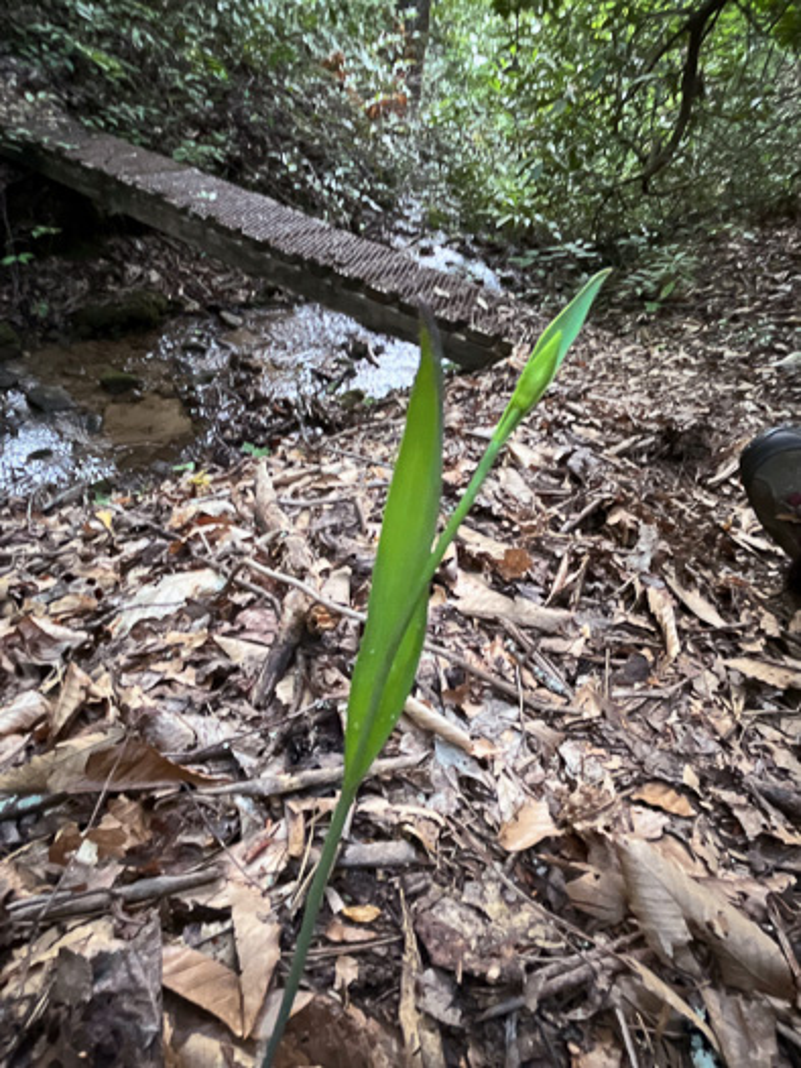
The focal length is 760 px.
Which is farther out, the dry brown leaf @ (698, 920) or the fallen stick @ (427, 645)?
The fallen stick is more distant.
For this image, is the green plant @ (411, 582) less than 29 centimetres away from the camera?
Yes
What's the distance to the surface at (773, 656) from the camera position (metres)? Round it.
About 0.60 metres.
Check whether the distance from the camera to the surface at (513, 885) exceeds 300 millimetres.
Yes
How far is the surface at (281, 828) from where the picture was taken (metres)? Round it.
It's 0.42 metres away.
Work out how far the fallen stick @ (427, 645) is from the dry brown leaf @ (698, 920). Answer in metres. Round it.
Roughly 0.25 metres in a straight line.
